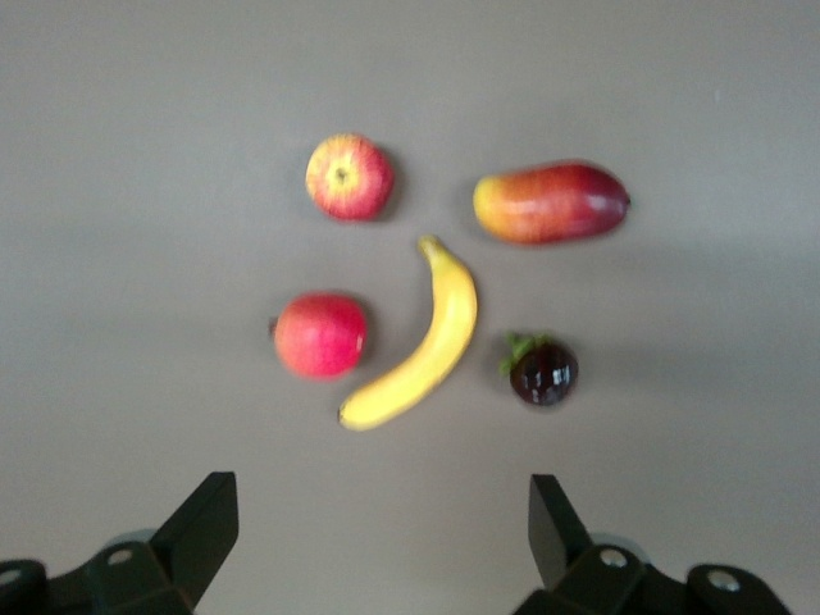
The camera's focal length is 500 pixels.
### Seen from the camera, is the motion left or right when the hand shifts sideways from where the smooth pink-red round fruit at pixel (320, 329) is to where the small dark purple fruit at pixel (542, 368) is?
right

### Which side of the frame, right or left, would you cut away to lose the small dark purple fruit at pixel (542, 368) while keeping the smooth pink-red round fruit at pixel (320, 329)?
right

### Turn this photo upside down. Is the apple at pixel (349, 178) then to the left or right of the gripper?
right

